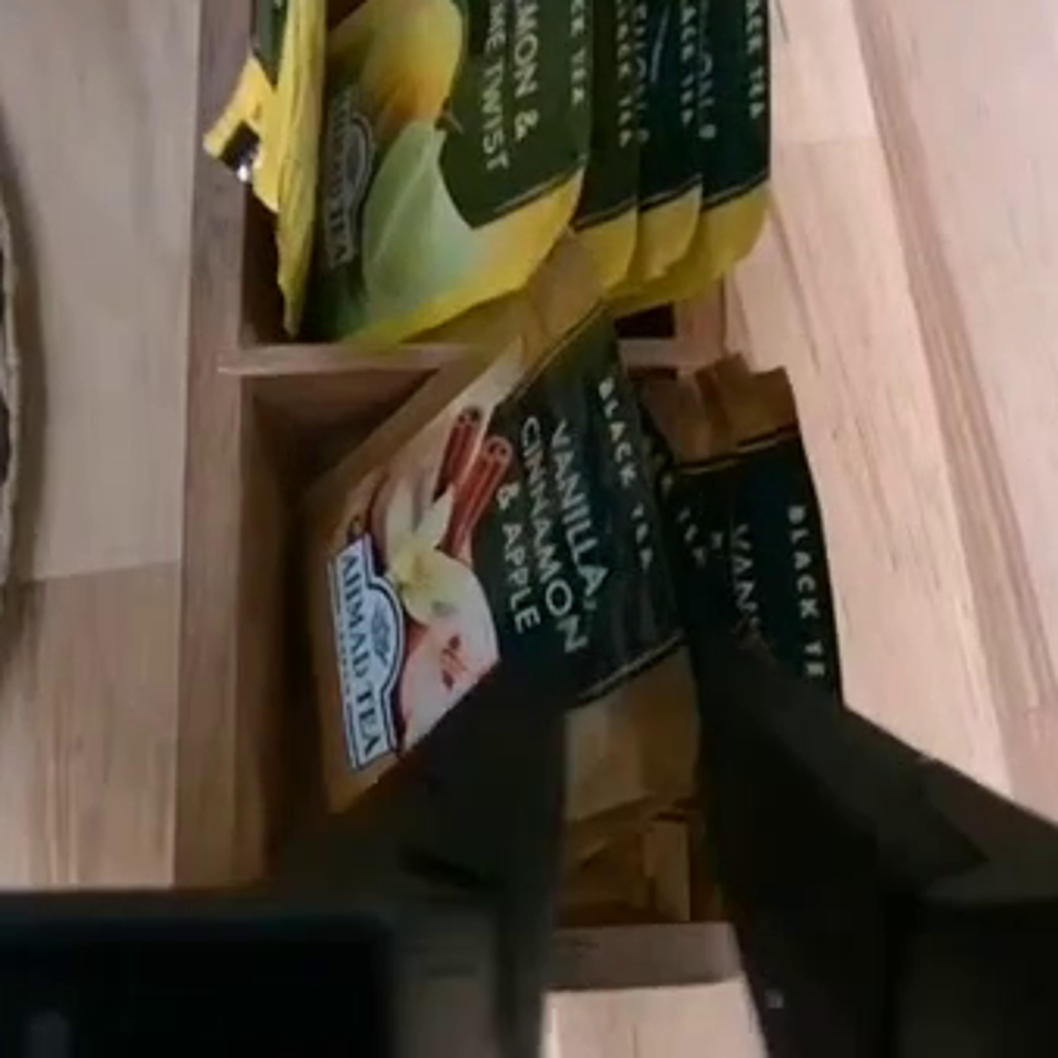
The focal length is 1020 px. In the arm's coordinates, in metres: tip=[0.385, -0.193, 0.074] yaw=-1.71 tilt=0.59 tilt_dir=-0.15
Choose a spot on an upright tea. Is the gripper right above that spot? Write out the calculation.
Upright tea: pixel (500, 544)
Going straight down, the gripper lands at: (644, 673)
Gap right in the picture ≈ -0.017 m
Gap up in the picture ≈ 0.017 m
Picture right, in the arm's axes = (cos(yaw), sin(yaw)) = (cos(-1.71), sin(-1.71)) = (-0.139, -0.990)
Picture up, in the arm's axes = (-sin(yaw), cos(yaw)) = (0.990, -0.139)
Move = gap right × picture right + gap up × picture up = -0.017 × (-0.139, -0.990) + 0.017 × (0.990, -0.139) = (0.019, 0.014) m
Target = tip + move = (0.385, -0.193) + (0.019, 0.014) = (0.404, -0.179) m
Length of the move = √(0.019² + 0.014²) = 0.024 m
Lined up (within 0.02 m)? 0.024 ≥ 0.02, so no
